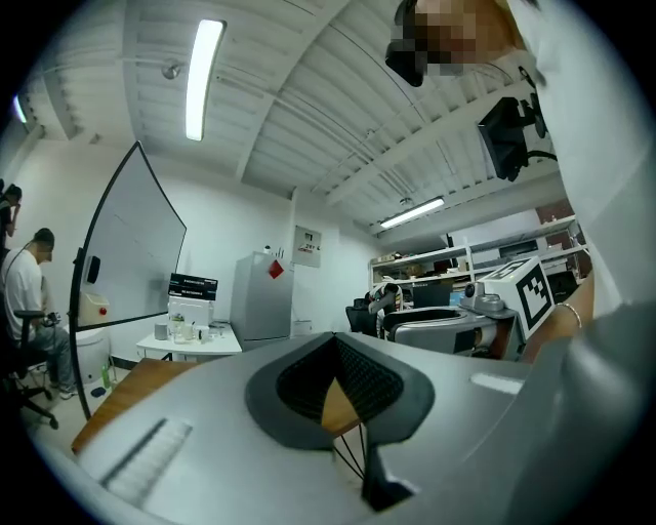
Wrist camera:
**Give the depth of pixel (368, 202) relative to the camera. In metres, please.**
Roughly 2.93 m.

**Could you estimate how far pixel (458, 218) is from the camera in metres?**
2.61 m, roughly.

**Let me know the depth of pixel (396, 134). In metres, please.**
1.54 m, roughly.

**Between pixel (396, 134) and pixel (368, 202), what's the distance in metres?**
Approximately 1.46 m.

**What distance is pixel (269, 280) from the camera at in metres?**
About 1.50 m.

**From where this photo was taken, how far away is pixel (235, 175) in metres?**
It's about 2.03 m away.

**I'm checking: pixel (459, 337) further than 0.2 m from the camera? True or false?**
false

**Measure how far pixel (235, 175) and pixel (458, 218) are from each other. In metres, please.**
4.21 m or so.

